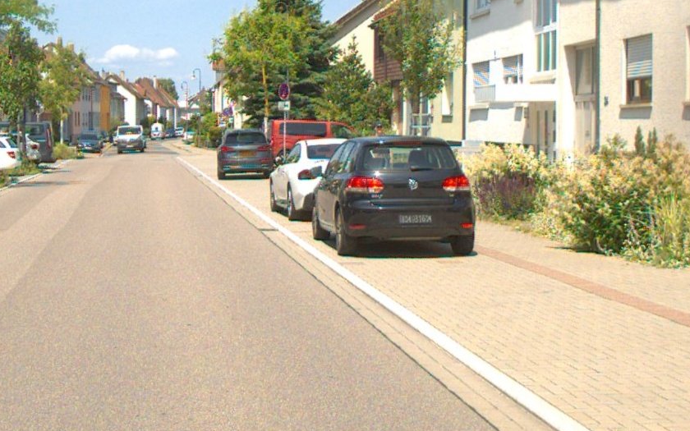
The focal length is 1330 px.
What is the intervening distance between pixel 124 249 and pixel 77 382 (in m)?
9.31

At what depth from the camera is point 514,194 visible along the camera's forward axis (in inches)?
946

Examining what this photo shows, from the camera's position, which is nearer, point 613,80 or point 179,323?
point 179,323

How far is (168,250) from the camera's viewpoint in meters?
17.6

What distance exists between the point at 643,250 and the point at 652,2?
444 inches

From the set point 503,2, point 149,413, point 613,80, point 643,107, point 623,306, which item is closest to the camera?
point 149,413

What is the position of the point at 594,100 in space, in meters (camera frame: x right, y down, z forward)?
(5.71, -2.55, 31.52)

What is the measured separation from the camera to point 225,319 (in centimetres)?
1122

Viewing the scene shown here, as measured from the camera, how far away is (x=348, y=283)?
46.0ft

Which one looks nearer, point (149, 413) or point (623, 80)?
point (149, 413)

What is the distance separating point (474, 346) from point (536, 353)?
0.51m

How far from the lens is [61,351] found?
9267 mm

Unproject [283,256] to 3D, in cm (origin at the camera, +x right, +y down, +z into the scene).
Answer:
(-78, 50, 1686)

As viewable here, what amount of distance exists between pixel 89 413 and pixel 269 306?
15.7ft

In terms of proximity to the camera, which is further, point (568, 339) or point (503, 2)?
point (503, 2)

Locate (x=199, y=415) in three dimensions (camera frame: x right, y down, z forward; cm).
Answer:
(-80, 104, 728)

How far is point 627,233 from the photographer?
17452 mm

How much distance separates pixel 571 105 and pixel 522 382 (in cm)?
2511

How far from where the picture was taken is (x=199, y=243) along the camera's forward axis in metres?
18.5

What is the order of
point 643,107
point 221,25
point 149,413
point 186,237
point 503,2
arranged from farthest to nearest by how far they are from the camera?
point 221,25 > point 503,2 > point 643,107 > point 186,237 > point 149,413

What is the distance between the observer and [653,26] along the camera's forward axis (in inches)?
1059

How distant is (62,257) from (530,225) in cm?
820

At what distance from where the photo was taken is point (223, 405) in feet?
24.8
